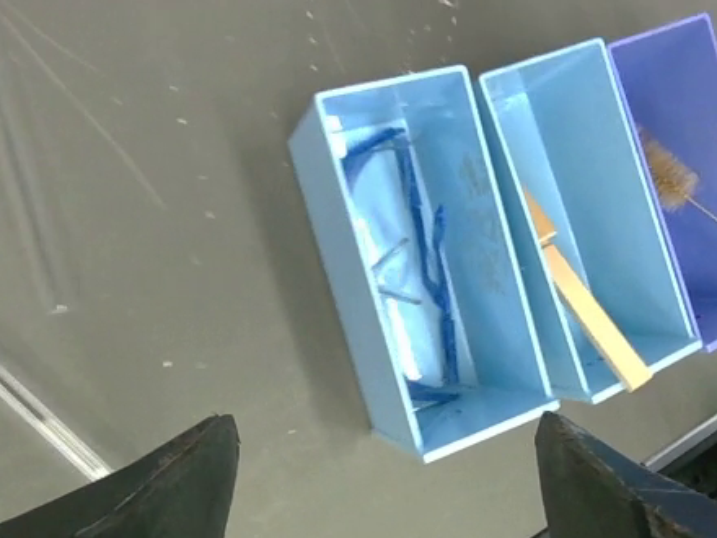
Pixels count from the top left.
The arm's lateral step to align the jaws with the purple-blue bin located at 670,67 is 0.161 metres to the right.
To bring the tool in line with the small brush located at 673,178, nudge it right.
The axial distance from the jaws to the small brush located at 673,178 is 0.227 metres.
